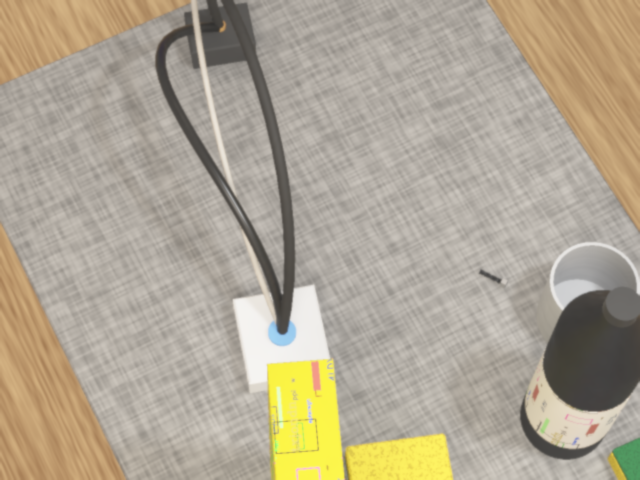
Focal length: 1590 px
camera range to the bottle seen at <584, 374>:
1.36 m
camera range to point <177, 3>:
2.74 m
camera range to point <569, 317>:
1.37 m
